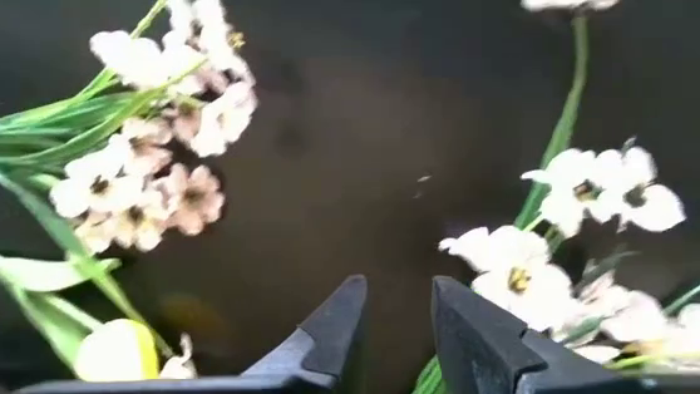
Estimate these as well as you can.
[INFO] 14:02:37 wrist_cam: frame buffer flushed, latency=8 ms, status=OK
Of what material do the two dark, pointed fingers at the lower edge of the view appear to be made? They appear to be made of dark plastic or rubber.
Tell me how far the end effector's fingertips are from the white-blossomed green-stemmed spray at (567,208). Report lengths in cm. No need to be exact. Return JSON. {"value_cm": 7}
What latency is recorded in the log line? 8 ms
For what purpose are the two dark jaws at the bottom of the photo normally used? They are normally used for gripping and holding objects.
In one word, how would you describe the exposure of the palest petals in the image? Overexposed
